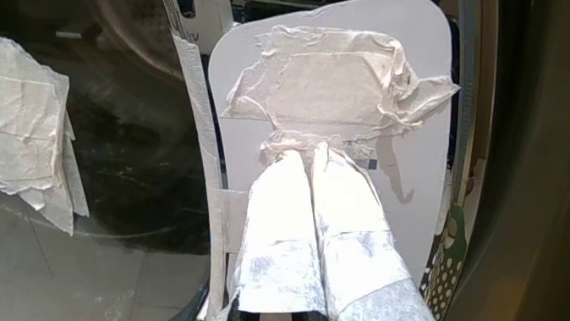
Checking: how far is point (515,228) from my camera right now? 207 millimeters from the camera.
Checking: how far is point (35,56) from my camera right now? 180 millimeters from the camera.
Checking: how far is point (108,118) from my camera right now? 189 millimeters from the camera.
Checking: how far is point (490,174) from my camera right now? 183 millimeters from the camera.
